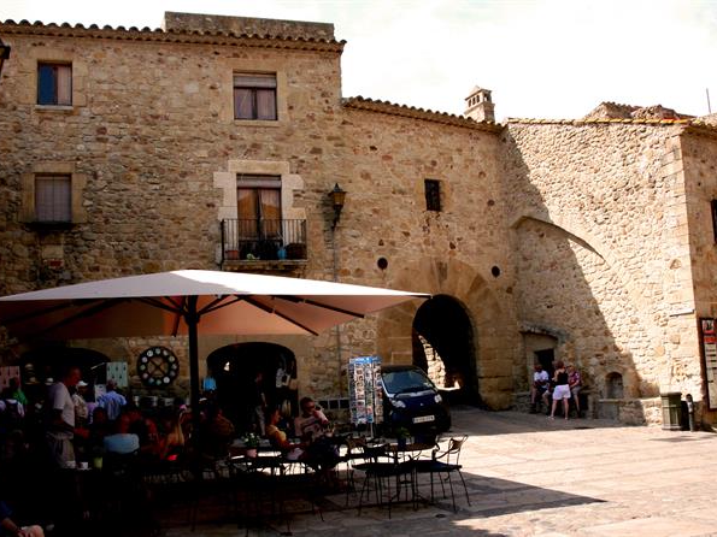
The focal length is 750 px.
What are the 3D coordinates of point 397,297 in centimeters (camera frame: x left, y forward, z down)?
(-40, 772, 30)

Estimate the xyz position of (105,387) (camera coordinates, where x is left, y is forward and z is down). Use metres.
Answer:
(4.67, 13.96, 2.19)

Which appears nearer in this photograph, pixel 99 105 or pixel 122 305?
pixel 122 305

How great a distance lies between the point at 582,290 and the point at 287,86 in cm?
788

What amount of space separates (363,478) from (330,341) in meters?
6.48

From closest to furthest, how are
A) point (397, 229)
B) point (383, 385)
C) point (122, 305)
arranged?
1. point (122, 305)
2. point (383, 385)
3. point (397, 229)

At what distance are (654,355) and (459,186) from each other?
19.4ft

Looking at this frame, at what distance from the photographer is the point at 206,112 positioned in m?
15.7

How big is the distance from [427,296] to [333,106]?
986 cm

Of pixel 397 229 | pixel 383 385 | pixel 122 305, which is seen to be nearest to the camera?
pixel 122 305

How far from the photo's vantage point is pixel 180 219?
49.8 ft

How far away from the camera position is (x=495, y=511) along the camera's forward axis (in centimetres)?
710

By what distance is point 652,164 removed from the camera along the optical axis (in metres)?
15.1

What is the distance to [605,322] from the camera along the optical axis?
15991 mm

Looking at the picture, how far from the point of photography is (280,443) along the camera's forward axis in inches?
316

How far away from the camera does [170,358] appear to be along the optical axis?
574 inches

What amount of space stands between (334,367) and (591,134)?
7494 millimetres

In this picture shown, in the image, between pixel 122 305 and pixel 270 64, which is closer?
pixel 122 305

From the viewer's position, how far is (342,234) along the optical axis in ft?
53.3

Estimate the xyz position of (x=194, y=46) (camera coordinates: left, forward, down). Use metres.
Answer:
(3.42, 15.74, -4.64)

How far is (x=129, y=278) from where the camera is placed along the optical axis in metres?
7.68

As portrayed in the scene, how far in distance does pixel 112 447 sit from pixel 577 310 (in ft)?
38.9
